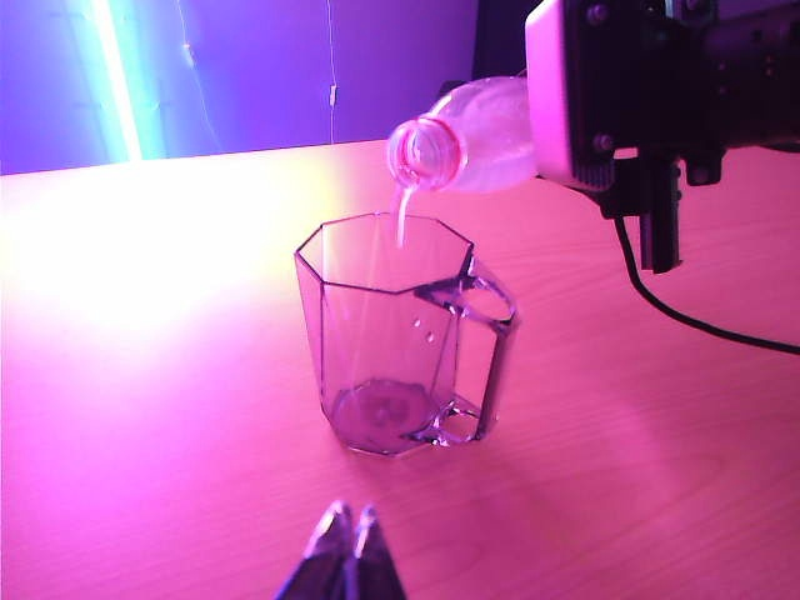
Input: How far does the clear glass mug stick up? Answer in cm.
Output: 10.2
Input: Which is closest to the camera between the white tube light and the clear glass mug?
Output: clear glass mug
